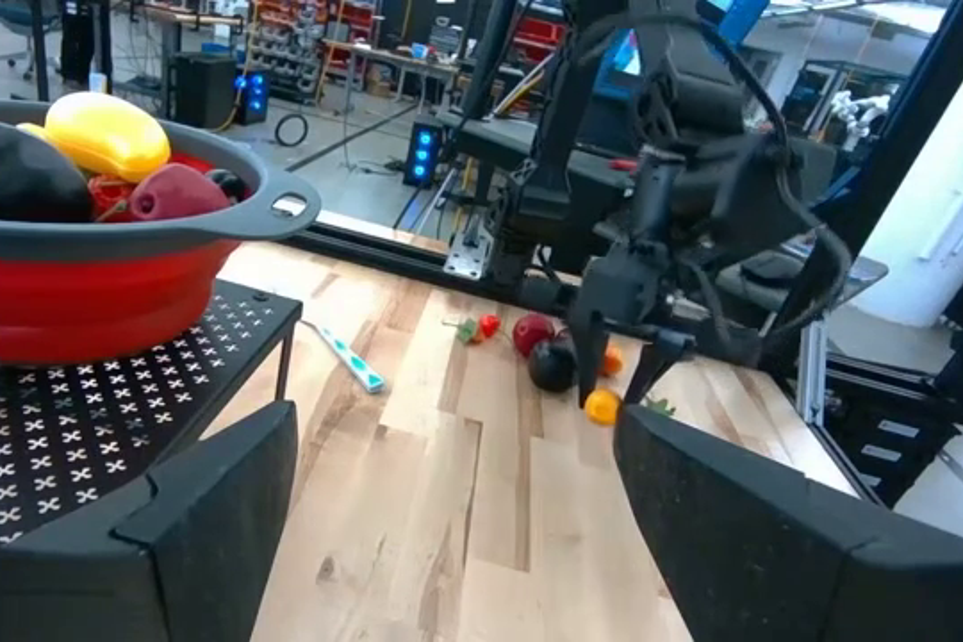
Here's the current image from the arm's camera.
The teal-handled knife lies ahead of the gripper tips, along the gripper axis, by 12in.
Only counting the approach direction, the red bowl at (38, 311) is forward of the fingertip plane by 4in.
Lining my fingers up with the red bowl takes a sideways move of 6in to the left.
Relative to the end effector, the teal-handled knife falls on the left.
